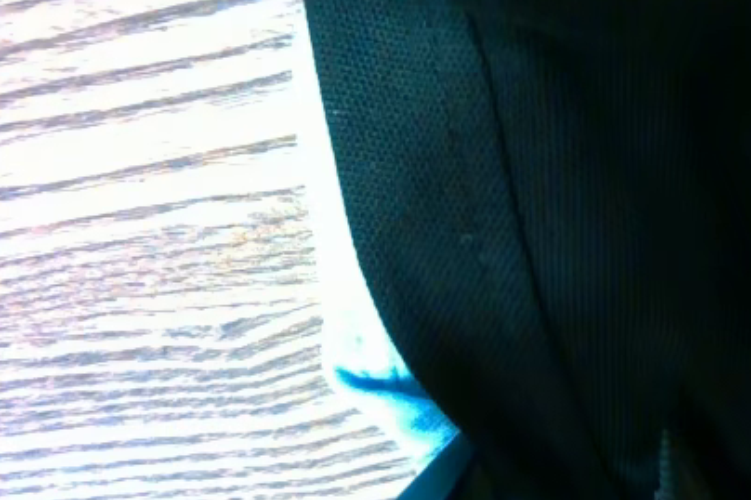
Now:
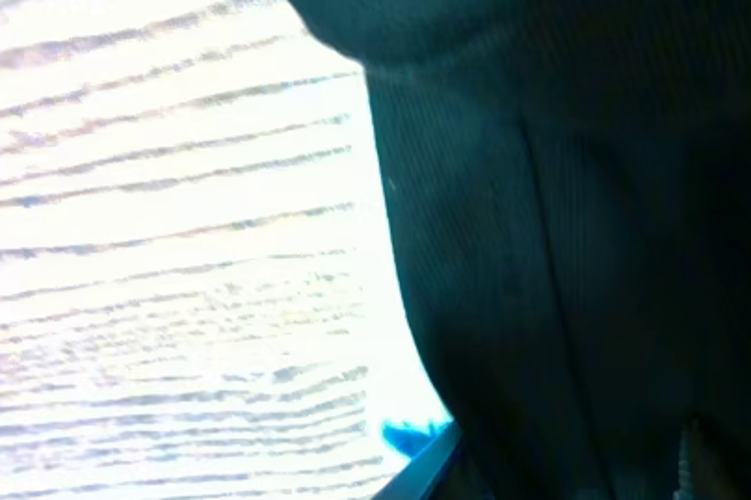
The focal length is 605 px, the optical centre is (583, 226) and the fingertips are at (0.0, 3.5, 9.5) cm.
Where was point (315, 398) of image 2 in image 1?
[267, 354]
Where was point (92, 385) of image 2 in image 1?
[26, 343]
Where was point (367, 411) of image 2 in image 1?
[323, 367]
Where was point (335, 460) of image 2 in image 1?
[292, 420]
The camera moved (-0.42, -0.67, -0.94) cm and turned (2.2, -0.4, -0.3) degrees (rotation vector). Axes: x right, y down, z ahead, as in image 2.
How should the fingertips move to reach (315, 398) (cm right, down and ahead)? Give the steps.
In image 1: (267, 354)
Lens distortion: small
Corrected for the turn = (267, 354) rotated by (-2.2, 0.4, 0.3) degrees = (269, 376)
Parallax in x = 269 - 315 = -46 px
Pixels from centre = 269 - 583 = -314 px
Depth = (focal length · move right - pixels from centre · move ahead) / parallax = (605 · (-0.42) - (-314) · (-0.94)) / (-46) = (-254.1 - 295.16) / (-46) = -549.26 / (-46) = 11.9 cm
Right of the camera = (x - centre x) · depth / focal length = (315 - 583) · 11.9 / 605 = -5.3 cm
Down from the camera = (y - centre y) · depth / focal length = (398 - 226) · 11.9 / 605 = 3.4 cm
Offset = (right, down, depth) - fingertips = (-5.3, 3.4, 11.9) - (0.0, 3.5, 9.5) = (-5.3, -0.1, 2.4) cm
Would closing now pinch that exact spot? no
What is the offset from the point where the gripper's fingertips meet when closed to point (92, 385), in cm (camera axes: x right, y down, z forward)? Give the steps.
In image 1: (26, 343)
Lens distortion: small
Corrected for the turn = (26, 343) rotated by (-2.2, 0.4, 0.3) degrees = (29, 364)
Parallax in x = 29 - 92 = -63 px
Pixels from centre = 29 - 583 = -554 px
Depth = (focal length · move right - pixels from centre · move ahead) / parallax = (605 · (-0.42) - (-554) · (-0.94)) / (-63) = (-254.1 - 520.76) / (-63) = -774.86 / (-63) = 12.3 cm
Right of the camera = (x - centre x) · depth / focal length = (92 - 583) · 12.3 / 605 = -10.0 cm
Down from the camera = (y - centre y) · depth / focal length = (385 - 226) · 12.3 / 605 = 3.2 cm
Offset = (right, down, depth) - fingertips = (-10.0, 3.2, 12.3) - (0.0, 3.5, 9.5) = (-10.0, -0.3, 2.8) cm
Would closing now pinch that exact spot? no
